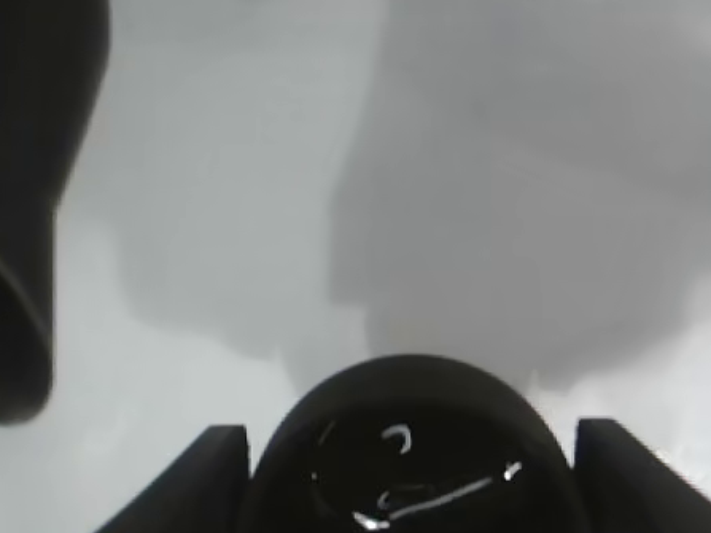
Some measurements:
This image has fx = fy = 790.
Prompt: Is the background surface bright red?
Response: No, the surface is white and grey.

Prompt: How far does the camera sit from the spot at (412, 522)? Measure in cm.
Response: 13.5 cm

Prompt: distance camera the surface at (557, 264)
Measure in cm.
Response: 14.8 cm

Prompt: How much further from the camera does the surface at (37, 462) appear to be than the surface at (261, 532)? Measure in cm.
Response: 5.3 cm

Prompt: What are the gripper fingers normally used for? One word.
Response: Grasping

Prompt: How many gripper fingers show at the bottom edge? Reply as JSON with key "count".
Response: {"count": 2}

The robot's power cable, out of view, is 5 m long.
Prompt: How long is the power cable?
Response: 5 m long

